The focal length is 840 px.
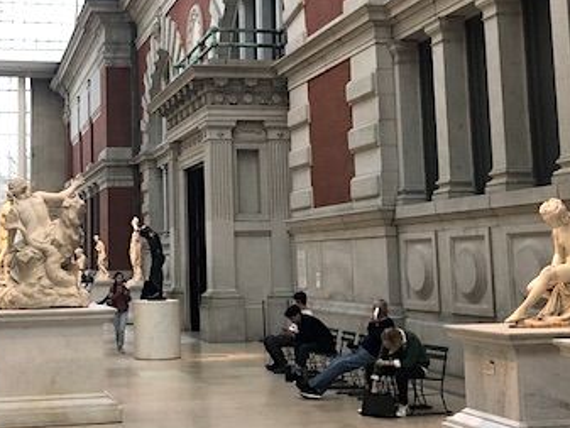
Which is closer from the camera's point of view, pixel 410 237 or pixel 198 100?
pixel 410 237

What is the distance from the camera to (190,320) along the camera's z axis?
18738 mm

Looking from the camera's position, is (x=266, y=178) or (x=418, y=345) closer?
(x=418, y=345)

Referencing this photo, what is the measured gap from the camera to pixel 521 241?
949 centimetres

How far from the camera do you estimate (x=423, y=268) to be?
11386mm

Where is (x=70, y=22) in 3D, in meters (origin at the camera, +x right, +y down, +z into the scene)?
(-11.01, -9.86, 42.28)

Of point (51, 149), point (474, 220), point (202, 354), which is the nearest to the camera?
point (474, 220)

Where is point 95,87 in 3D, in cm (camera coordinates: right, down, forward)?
(-727, -489, 3178)

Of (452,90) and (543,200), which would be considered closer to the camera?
(543,200)

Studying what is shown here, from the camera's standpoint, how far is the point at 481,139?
1123 centimetres

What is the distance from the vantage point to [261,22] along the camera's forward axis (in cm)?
1795

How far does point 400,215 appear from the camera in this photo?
469 inches

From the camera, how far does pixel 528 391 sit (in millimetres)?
6637

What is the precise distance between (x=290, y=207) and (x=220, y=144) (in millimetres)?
1735

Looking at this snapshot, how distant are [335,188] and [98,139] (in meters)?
19.0

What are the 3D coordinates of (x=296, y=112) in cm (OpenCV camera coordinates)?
(19, -182, 1528)

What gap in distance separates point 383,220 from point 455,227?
1630 millimetres

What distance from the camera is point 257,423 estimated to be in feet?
26.0

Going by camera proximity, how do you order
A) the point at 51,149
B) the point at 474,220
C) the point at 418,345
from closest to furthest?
the point at 418,345 < the point at 474,220 < the point at 51,149

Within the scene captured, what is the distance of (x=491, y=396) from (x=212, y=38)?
11980 mm

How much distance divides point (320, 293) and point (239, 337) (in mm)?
2454

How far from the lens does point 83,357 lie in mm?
7911

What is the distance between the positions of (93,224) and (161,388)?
22356mm
